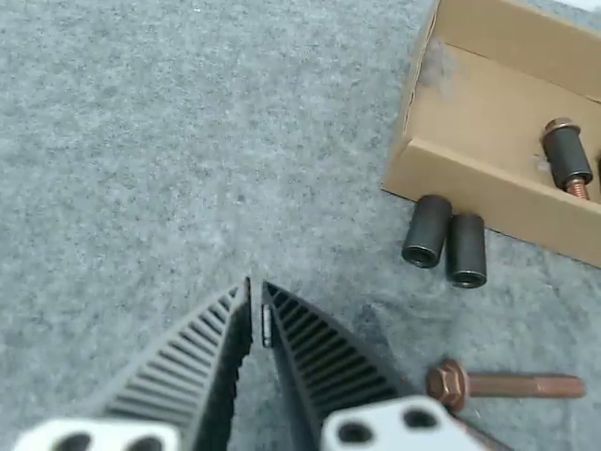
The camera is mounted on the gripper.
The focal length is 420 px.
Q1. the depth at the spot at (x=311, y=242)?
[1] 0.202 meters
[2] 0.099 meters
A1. 1

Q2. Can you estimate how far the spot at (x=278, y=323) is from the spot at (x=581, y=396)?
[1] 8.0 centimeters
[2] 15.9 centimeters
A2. 2

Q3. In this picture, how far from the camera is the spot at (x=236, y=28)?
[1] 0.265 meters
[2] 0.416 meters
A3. 1

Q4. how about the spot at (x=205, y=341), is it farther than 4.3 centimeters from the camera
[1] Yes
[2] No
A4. 1

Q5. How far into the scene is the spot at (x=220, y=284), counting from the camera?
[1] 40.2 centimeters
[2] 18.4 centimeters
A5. 2

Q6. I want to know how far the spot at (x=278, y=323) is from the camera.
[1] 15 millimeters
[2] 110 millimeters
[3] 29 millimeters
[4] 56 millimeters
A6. 2

